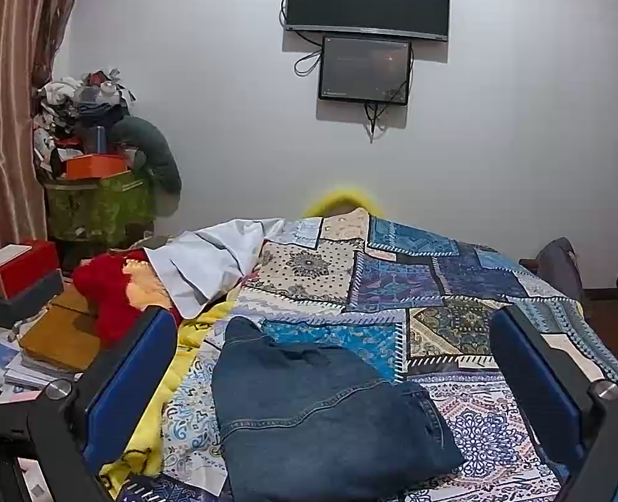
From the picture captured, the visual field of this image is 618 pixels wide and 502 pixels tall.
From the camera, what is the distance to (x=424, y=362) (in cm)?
58.5

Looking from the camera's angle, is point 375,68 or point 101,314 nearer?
point 101,314

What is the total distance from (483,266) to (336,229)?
1.363ft

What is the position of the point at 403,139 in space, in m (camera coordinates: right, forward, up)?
(0.434, 1.658, 0.510)

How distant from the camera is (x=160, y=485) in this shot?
37.9 cm

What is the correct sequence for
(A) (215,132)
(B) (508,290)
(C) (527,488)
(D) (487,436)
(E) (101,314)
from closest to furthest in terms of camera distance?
(C) (527,488), (D) (487,436), (E) (101,314), (B) (508,290), (A) (215,132)

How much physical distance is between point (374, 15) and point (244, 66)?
659 mm

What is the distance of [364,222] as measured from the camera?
1.063 meters

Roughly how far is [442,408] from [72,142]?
6.254 feet

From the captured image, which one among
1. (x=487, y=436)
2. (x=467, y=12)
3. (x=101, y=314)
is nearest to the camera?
(x=487, y=436)

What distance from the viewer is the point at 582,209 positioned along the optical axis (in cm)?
162.6

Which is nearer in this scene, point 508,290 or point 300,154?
point 508,290

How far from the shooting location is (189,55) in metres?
1.646

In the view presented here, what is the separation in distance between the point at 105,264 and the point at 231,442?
1.654ft

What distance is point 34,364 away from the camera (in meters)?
0.636

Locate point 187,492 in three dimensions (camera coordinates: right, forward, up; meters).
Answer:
(-0.150, 0.377, -0.298)

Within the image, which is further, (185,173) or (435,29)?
(185,173)

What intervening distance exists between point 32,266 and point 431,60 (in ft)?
5.864

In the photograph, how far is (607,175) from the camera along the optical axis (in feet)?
5.045

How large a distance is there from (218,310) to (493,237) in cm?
150.6

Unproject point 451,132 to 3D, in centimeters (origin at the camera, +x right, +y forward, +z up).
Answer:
(66.0, 160.9, 54.2)

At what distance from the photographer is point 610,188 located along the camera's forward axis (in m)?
1.557

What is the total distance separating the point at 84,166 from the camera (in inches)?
54.64
